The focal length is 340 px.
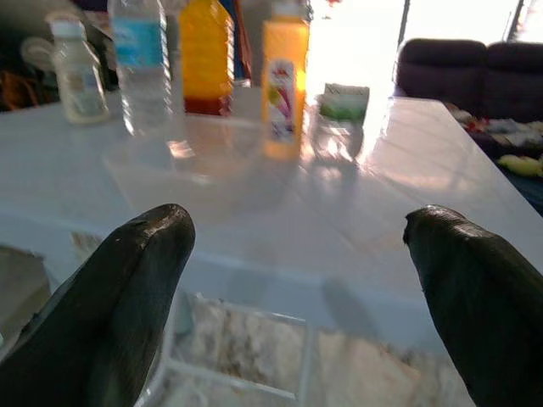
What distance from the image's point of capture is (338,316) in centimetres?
21.9

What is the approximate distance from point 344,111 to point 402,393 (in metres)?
0.85

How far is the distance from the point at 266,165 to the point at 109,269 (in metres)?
0.32

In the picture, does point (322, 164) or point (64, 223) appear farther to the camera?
point (322, 164)

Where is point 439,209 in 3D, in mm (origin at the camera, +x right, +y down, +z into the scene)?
(47, 3, 96)

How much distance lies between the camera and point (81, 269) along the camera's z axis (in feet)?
0.21

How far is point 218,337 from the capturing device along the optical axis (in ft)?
3.48

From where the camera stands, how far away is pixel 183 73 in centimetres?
44.9

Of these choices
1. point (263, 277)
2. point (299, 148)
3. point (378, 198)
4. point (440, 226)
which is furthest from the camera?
point (299, 148)

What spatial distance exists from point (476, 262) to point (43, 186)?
349 millimetres

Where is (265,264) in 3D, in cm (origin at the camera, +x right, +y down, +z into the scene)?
(-0.4, 4.2, 22.6)

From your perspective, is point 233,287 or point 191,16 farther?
point 191,16

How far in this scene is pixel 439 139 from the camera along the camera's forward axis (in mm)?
524

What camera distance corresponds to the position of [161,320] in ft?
0.28

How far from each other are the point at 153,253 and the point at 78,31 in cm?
51.9

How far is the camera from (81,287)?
6.0 cm

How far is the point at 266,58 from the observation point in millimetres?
374

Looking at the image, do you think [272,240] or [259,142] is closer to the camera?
[272,240]

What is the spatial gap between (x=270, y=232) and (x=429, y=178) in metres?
0.21

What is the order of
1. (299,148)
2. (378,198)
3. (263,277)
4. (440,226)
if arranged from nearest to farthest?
(440,226) → (263,277) → (378,198) → (299,148)

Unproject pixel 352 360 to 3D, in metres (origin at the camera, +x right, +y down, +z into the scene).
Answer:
(0.237, 0.472, 1.007)

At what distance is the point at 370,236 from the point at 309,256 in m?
0.06

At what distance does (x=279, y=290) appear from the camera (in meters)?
0.23
